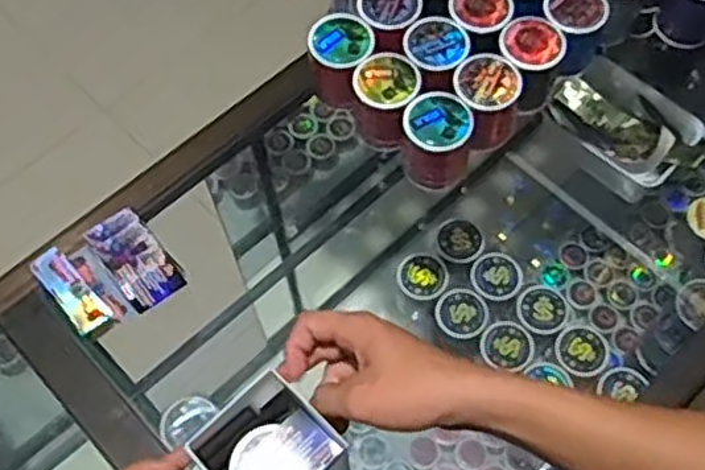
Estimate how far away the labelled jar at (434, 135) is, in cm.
67.7
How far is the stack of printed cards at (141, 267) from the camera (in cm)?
64.9
